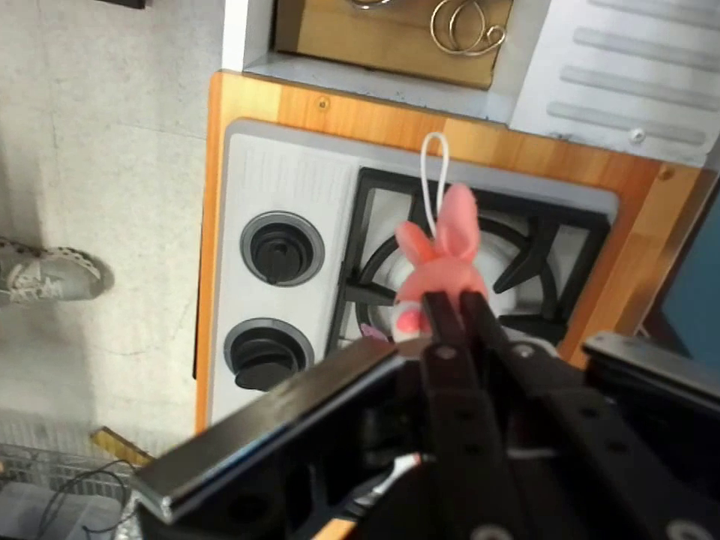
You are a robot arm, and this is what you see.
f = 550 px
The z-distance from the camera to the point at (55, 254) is 989 mm.
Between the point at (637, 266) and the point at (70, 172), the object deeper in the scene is the point at (70, 172).
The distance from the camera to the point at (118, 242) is 997 mm.
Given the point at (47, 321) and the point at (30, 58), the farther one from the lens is the point at (47, 321).
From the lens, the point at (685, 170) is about 295 mm away.
